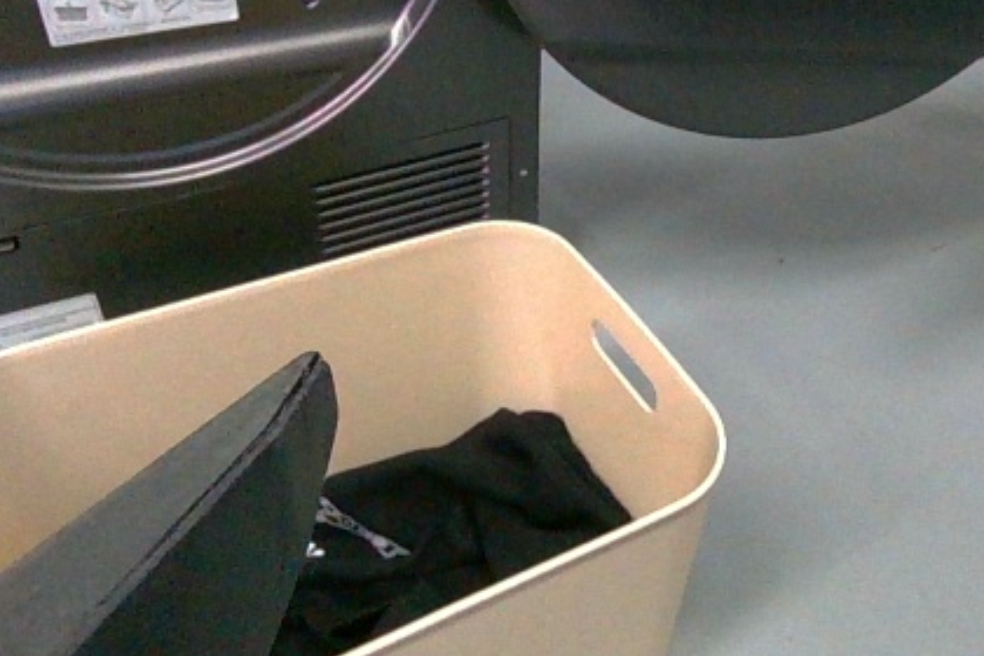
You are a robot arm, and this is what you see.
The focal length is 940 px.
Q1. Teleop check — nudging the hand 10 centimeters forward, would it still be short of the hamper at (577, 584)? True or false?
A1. true

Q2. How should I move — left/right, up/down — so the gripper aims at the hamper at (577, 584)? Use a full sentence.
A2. Lining the jaws up with the hamper at (577, 584) requires a translation of 2.9 centimeters left and 28.1 centimeters down.

